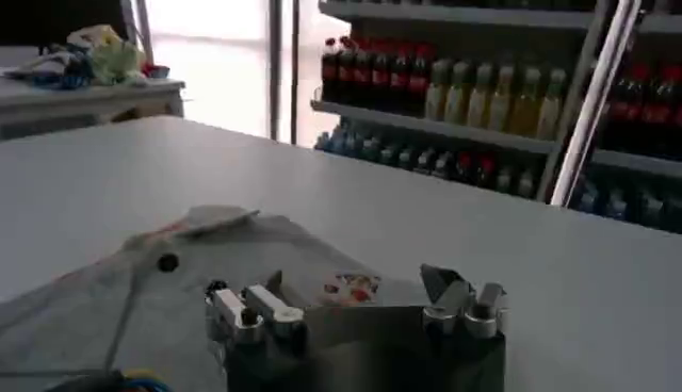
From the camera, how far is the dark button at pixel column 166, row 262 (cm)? 29.1 centimetres
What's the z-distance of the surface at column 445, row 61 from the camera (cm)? 122.0 centimetres
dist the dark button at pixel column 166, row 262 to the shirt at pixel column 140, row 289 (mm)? 32 millimetres
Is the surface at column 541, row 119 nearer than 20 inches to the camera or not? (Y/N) N
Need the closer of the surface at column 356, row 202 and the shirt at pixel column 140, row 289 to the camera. the shirt at pixel column 140, row 289
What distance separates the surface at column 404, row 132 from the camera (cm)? 150.9 centimetres
